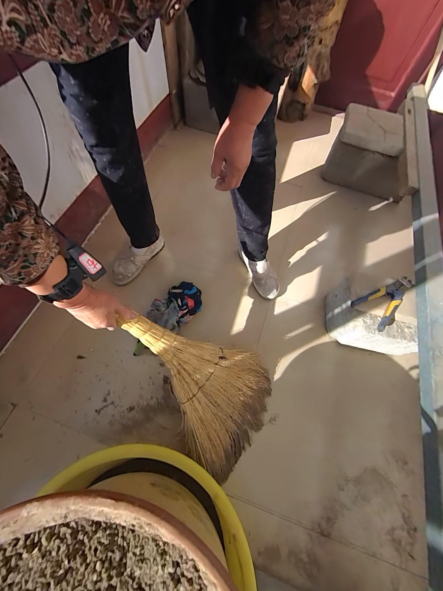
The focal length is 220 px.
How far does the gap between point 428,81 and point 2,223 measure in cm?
177.1

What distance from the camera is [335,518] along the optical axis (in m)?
0.557

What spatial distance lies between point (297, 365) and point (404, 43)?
1626mm

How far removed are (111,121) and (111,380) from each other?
0.657 meters

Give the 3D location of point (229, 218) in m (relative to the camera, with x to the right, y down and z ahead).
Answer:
(0.051, -0.496, 1.429)

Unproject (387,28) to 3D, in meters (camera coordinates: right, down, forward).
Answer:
(0.782, -1.254, 1.045)

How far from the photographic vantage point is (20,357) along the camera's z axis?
67.6 cm

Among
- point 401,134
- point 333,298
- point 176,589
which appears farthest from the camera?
point 401,134

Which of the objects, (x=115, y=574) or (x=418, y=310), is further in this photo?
(x=418, y=310)

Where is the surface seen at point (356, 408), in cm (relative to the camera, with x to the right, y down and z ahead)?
(42.3, 35.3, 69.5)

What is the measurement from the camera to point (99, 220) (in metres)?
0.885

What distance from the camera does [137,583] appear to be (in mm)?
268

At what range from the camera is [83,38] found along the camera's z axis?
0.192 m

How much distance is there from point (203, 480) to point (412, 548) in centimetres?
56.3

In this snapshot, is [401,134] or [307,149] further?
[307,149]

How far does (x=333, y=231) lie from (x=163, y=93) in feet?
3.369

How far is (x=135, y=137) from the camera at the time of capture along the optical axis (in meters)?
0.542

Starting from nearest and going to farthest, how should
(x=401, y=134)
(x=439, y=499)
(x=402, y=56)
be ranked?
(x=439, y=499) → (x=401, y=134) → (x=402, y=56)

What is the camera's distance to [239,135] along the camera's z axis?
0.382 m

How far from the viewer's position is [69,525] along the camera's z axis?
0.938ft

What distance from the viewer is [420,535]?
553 millimetres

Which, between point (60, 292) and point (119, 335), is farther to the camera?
point (119, 335)

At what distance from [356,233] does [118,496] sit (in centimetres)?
125.9
